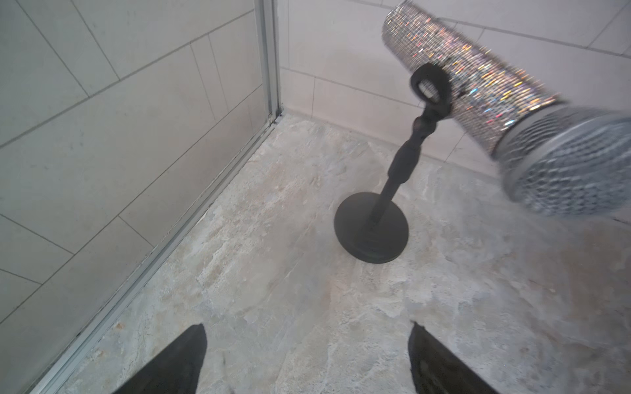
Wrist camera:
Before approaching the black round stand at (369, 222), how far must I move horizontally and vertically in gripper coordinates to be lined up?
It's 9.5 centimetres right and 8.2 centimetres down in the gripper's frame.

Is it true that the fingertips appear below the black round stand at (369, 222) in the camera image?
Yes.

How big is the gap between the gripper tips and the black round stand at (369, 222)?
25.6 centimetres from the fingertips.

